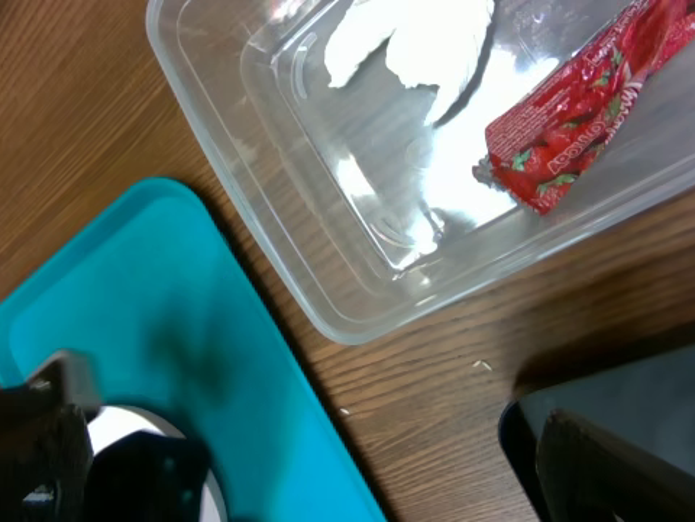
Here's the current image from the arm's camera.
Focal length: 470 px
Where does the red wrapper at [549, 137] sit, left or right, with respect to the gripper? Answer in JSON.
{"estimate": "right"}
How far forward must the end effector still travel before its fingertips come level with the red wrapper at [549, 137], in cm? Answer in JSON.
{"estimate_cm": 14.9}
